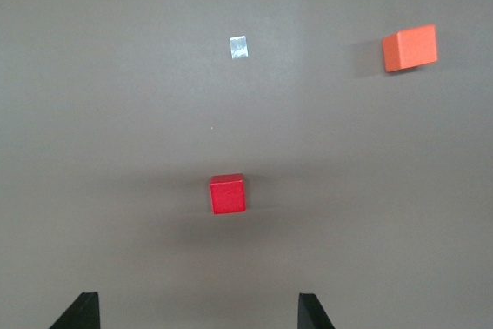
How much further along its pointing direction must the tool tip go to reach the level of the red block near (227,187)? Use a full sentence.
Projected onto the approach axis, the distance from the fingertips to the red block near (227,187) comes to 332mm.
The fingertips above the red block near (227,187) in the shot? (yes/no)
No.
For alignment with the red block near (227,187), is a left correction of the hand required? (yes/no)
no
